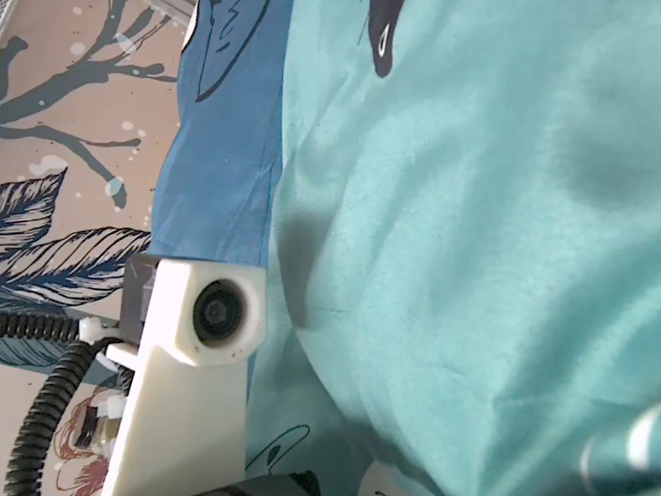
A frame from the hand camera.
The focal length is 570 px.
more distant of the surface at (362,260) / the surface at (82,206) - The surface at (82,206).
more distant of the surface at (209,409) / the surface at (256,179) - The surface at (256,179).
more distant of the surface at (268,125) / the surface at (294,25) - The surface at (268,125).
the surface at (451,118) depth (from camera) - 6 inches.
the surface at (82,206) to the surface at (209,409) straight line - 28 inches.
